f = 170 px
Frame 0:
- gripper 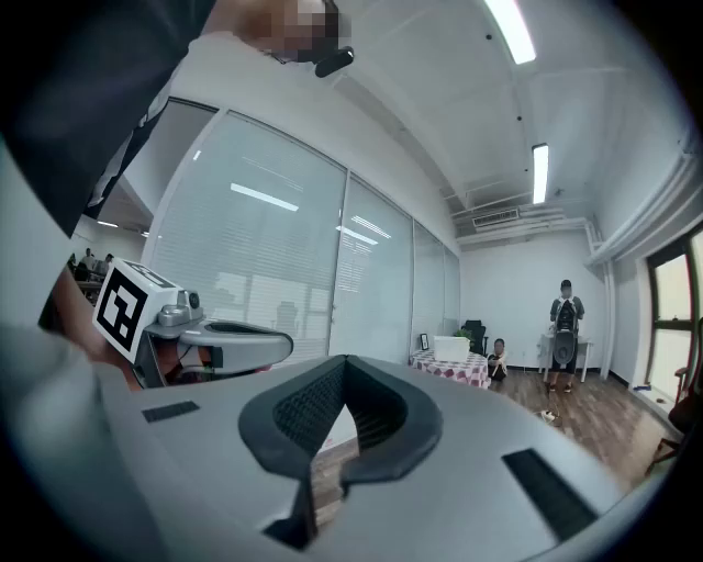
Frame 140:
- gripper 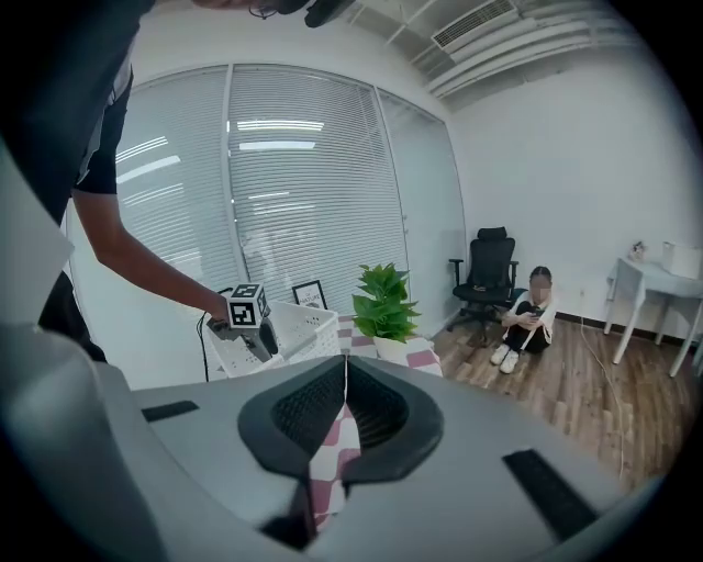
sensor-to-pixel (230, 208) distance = 0.64 meters
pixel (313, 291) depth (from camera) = 0.86 meters
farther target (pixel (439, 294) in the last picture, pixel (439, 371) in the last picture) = pixel (439, 294) in the last picture
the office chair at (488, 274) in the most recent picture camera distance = 1.46 meters
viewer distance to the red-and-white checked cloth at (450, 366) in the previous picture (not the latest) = 1.23 meters
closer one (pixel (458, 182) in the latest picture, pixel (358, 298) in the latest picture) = pixel (358, 298) in the latest picture
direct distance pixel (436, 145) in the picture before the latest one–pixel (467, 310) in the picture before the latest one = 3.20 meters
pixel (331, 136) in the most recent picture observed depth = 0.82 meters
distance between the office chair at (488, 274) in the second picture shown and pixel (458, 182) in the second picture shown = 1.07 meters
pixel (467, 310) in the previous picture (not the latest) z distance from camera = 3.14 meters
